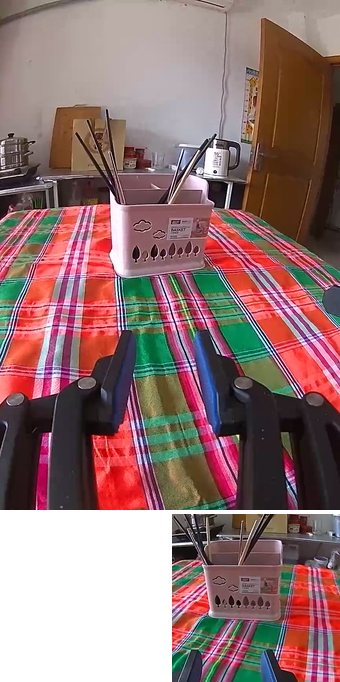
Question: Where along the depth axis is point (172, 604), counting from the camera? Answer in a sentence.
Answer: It's roughly 0.429 m from the lens.

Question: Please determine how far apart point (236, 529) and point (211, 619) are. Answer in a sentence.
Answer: It's about 1.387 m.

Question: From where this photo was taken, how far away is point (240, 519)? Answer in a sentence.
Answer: It's roughly 1.617 m from the lens.

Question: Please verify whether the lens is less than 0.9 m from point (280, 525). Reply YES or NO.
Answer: NO

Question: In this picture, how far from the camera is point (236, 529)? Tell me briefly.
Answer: 1.604 m, roughly.

